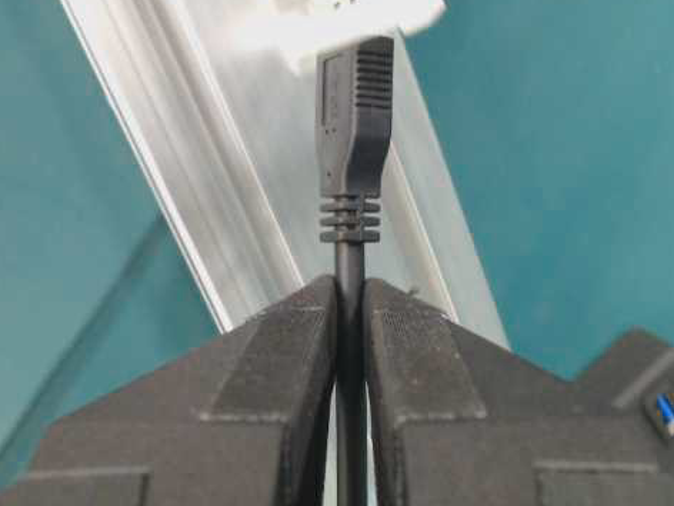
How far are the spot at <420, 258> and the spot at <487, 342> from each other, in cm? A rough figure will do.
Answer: It's about 9 cm.
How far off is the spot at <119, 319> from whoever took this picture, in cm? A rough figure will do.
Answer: Somewhere near 22 cm.
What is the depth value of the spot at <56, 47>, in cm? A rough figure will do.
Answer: Estimated at 20 cm.
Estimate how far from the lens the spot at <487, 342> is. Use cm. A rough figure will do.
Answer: I'd say 12 cm.
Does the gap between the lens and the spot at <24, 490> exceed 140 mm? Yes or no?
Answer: No.
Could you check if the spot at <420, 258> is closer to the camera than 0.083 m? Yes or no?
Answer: No.
